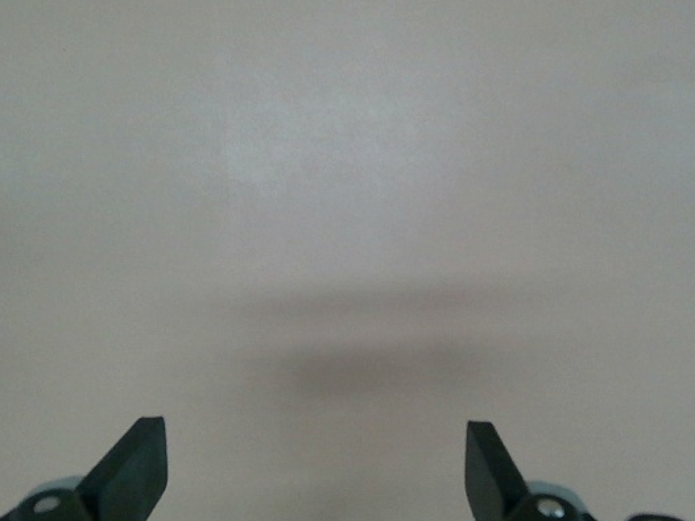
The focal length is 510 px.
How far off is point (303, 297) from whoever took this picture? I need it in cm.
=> Maybe 56.0 cm.
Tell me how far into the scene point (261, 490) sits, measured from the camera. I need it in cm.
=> Somewhere near 58.4 cm.
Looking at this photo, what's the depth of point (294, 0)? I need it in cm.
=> Roughly 52.6 cm.
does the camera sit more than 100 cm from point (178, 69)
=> No
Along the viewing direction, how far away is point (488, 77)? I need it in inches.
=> That's 21.1 in.
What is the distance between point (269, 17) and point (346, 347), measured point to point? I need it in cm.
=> It's about 36.2 cm.
